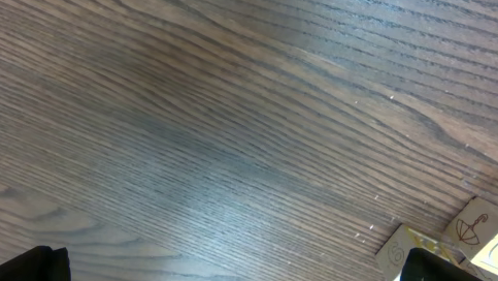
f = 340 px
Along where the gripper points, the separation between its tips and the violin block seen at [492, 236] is 3 in.
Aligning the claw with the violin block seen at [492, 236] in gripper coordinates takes 6 in right and 2 in down.
